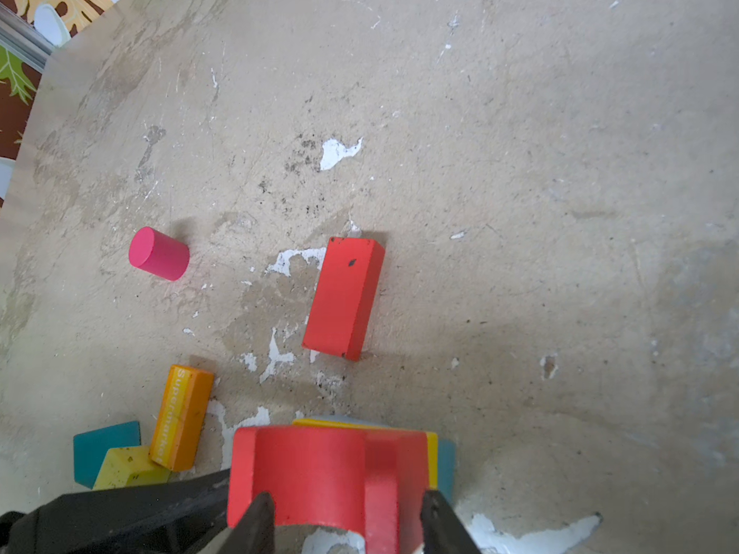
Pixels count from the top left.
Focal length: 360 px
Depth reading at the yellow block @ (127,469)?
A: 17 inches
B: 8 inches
B
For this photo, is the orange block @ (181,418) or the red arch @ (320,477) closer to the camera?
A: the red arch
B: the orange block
A
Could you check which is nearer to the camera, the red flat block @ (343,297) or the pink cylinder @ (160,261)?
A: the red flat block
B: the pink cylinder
A
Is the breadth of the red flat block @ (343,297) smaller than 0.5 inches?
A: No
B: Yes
A
